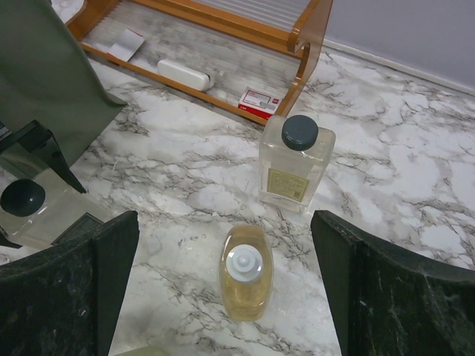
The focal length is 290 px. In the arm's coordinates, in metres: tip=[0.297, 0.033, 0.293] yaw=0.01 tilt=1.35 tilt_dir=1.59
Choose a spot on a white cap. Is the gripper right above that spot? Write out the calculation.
White cap: pixel (245, 263)
Going straight down, the gripper lands at: (236, 256)
Error right in the picture ≈ 0.008 m
Error up in the picture ≈ -0.006 m
Picture right, in the arm's axes = (cos(yaw), sin(yaw)) = (cos(0.01), sin(0.01)) = (1.000, 0.010)
Picture up, in the arm's axes = (-sin(yaw), cos(yaw)) = (-0.010, 1.000)
Move = error right × picture right + error up × picture up = 0.008 × (1.000, 0.010) + (-0.006) × (-0.010, 1.000) = (0.008, -0.006) m
Target = tip + move = (0.297, 0.033) + (0.008, -0.006) = (0.305, 0.027) m
Distance to move = √(0.008² + (-0.006)²) = 0.010 m
Lined up (within 0.02 m)? 0.010 < 0.02, so yes
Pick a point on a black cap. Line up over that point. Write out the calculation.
Black cap: pixel (299, 129)
Going straight down, the gripper lands at: (236, 256)
Error right in the picture ≈ 0.064 m
Error up in the picture ≈ 0.122 m
Picture right, in the arm's axes = (cos(yaw), sin(yaw)) = (cos(0.01), sin(0.01)) = (1.000, 0.010)
Picture up, in the arm's axes = (-sin(yaw), cos(yaw)) = (-0.010, 1.000)
Move = error right × picture right + error up × picture up = 0.064 × (1.000, 0.010) + 0.122 × (-0.010, 1.000) = (0.063, 0.123) m
Target = tip + move = (0.297, 0.033) + (0.063, 0.123) = (0.360, 0.156) m
Distance to move = √(0.063² + 0.123²) = 0.138 m
Already lined up (within 0.02 m)? 0.138 ≥ 0.02, so no
